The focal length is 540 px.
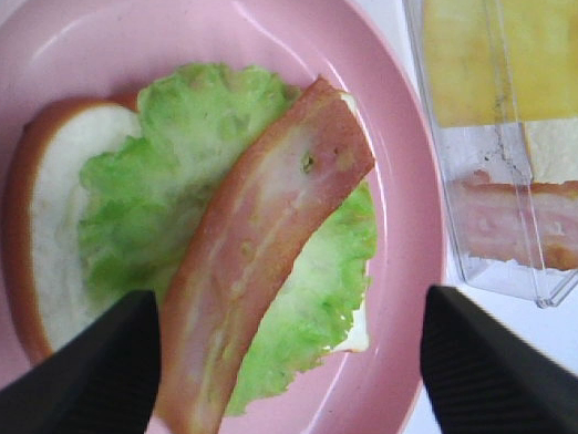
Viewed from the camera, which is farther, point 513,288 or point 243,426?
point 513,288

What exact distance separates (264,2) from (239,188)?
76 mm

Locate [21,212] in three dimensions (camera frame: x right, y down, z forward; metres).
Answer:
(-0.070, -0.001, 0.145)

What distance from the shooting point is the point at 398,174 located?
0.249m

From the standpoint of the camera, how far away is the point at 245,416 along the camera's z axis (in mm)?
213

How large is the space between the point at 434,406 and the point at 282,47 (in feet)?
0.487

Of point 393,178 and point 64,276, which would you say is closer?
point 64,276

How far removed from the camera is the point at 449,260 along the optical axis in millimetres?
319

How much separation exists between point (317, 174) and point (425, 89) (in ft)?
0.437

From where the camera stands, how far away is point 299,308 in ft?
0.657

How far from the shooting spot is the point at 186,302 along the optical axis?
16.1 centimetres

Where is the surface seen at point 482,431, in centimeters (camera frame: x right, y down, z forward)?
(3.2, 3.5, 9.4)

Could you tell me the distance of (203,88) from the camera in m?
0.171

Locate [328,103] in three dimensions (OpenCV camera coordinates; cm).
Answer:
(1.4, -4.1, 19.3)

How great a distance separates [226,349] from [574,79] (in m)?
0.188

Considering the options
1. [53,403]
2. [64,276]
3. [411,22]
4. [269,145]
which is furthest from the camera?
[411,22]

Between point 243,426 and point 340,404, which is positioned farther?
point 340,404

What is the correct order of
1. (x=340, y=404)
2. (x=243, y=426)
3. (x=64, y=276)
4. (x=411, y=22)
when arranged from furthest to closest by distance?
(x=411, y=22) > (x=340, y=404) > (x=243, y=426) > (x=64, y=276)

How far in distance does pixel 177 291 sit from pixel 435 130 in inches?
7.65

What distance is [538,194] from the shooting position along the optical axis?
270mm

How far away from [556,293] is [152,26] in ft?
0.777

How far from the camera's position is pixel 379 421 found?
23.8 cm

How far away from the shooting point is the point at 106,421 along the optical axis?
3.59 inches
